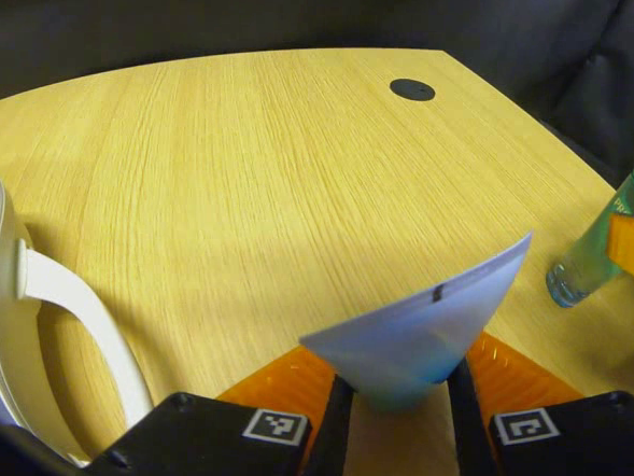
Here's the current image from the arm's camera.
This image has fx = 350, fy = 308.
[INFO] camera range to the wooden worktop at 261,158: 26 centimetres
[INFO] viewer distance to the spot at 308,112: 31 centimetres
[INFO] the spot at 180,139 z distance from camera: 27 centimetres
[INFO] the spot at 383,201 vs the spot at 515,317 farther: the spot at 383,201
[INFO] the wooden worktop at 261,158 / the spot at 180,139 distance: 8 centimetres
[INFO] the spot at 448,10 distance to camera: 36 centimetres
[INFO] distance camera to the spot at 342,94: 33 centimetres
[INFO] depth at the spot at 173,97: 31 centimetres
